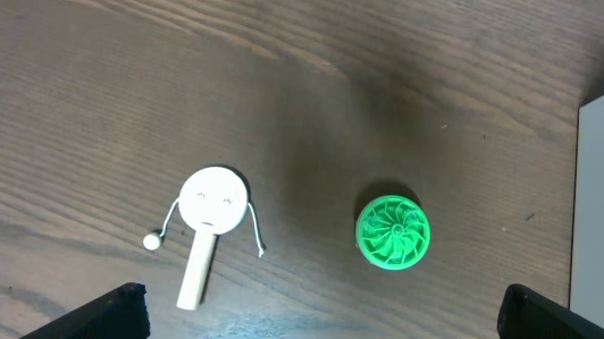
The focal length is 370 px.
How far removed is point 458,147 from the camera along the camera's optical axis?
292 mm

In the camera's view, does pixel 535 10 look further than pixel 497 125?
Yes

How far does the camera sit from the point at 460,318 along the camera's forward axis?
262mm

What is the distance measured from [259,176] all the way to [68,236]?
0.148 metres

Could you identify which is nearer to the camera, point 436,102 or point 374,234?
point 374,234

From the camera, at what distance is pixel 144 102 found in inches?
11.98

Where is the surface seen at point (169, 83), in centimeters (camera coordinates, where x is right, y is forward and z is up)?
(-10.8, 30.8, 7.1)

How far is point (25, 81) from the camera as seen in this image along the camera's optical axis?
1.017 feet

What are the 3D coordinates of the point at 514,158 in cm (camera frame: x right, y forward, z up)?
(17.2, 28.9, 0.9)

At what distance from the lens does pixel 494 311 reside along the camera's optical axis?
0.263m

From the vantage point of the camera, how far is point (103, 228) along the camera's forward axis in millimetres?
281

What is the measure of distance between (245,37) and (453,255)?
0.244 metres

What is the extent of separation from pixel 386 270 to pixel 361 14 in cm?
21.7

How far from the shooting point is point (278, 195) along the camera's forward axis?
28.5 cm

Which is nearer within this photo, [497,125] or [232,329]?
[232,329]

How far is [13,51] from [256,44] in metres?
0.202

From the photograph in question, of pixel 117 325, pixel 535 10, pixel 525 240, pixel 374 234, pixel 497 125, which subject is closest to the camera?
pixel 117 325

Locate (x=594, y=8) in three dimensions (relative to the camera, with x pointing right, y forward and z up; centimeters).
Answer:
(26.5, 32.0, 14.6)

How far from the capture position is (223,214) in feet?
0.895

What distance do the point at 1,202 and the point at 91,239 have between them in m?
0.076

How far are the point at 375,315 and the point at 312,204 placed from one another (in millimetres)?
93

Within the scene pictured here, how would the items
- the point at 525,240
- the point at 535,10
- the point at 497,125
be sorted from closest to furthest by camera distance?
the point at 525,240
the point at 497,125
the point at 535,10

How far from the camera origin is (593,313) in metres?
0.241
